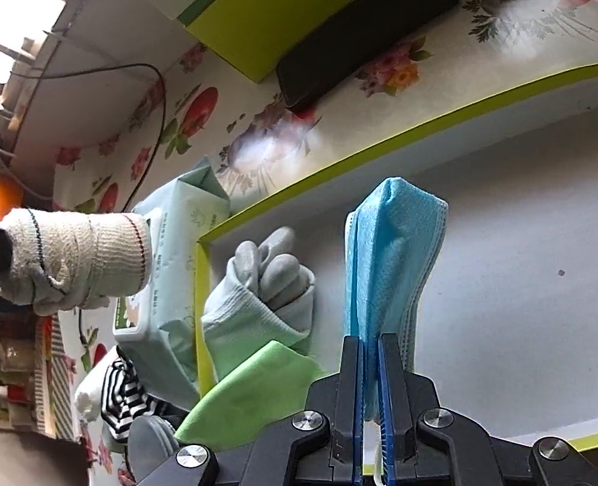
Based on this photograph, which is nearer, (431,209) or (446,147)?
(431,209)

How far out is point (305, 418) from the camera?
80 millimetres

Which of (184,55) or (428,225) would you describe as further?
(184,55)

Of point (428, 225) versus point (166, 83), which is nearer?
point (428, 225)

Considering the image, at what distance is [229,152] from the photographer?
0.334m

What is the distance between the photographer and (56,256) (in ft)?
0.407

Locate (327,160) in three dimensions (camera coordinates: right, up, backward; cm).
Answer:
(1.9, 5.6, -24.9)

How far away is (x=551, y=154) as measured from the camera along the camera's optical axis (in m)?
0.146

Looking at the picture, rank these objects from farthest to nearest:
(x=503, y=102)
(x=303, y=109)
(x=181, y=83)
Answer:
(x=181, y=83) > (x=303, y=109) > (x=503, y=102)

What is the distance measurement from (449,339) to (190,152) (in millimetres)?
332

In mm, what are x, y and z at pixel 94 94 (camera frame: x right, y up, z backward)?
(-349, 240, -509)

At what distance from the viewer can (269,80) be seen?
331mm

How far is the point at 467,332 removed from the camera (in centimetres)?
15.6

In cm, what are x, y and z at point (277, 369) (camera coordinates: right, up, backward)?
(-1.3, -6.7, -18.8)

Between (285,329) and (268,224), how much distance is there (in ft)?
0.231

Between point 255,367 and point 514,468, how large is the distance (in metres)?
0.144

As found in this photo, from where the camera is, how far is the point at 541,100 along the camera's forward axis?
13.8cm

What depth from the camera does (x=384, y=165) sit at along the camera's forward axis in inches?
7.57

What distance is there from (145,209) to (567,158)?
11.48 inches

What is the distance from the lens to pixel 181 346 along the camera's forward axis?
23.2cm

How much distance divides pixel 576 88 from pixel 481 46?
8.7 cm

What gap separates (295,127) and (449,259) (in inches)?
6.61

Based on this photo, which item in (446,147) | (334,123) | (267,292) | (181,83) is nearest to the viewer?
(446,147)
